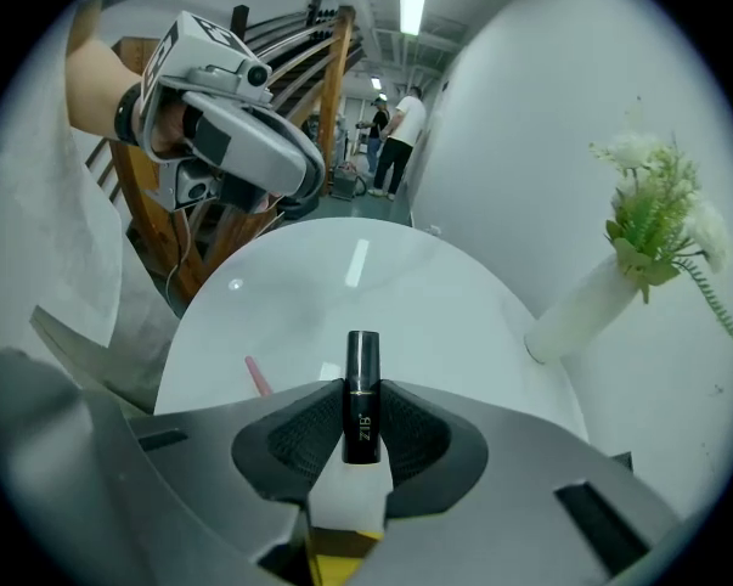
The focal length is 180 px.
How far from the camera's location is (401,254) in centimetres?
31.8

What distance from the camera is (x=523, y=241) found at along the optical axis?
1.408 ft

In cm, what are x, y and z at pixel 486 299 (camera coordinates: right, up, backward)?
(20.6, -1.1, -28.2)

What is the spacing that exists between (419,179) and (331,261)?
2.431 metres

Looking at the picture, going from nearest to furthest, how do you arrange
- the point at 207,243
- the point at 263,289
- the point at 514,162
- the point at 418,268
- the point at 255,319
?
the point at 255,319, the point at 263,289, the point at 418,268, the point at 514,162, the point at 207,243

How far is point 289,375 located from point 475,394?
0.200 metres

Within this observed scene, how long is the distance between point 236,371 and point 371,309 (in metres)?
0.164

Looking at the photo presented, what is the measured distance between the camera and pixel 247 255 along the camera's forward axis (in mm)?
249

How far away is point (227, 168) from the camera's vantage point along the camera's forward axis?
7.3 cm

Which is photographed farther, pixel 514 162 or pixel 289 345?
pixel 514 162

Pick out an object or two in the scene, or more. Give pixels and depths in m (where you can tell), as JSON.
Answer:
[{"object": "white vase", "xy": [573, 321]}, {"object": "small black lipstick", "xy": [362, 379], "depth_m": 0.111}]

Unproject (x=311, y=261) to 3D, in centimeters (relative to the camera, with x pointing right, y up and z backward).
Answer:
(-8.2, 4.6, -26.5)

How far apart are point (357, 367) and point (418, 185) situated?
2.497 meters

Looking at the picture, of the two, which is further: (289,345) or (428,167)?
(428,167)

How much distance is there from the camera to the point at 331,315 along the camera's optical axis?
0.693ft

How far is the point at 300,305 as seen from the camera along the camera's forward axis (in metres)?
0.212

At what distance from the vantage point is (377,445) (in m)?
0.098

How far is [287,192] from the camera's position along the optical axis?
3.41 inches
